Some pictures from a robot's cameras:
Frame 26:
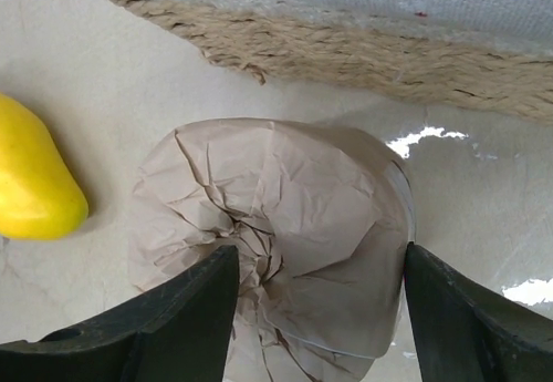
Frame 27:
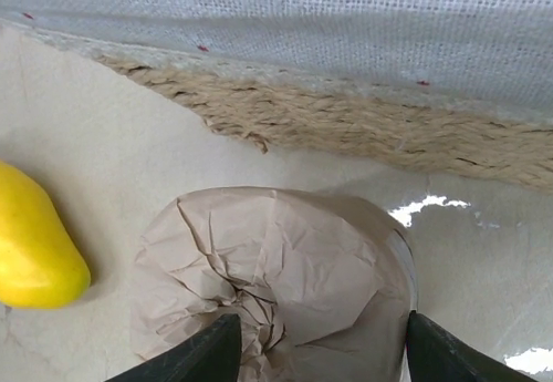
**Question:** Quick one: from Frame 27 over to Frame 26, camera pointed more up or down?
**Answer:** down

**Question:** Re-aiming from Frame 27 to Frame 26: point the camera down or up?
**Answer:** down

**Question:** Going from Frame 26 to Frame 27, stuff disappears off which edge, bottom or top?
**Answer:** bottom

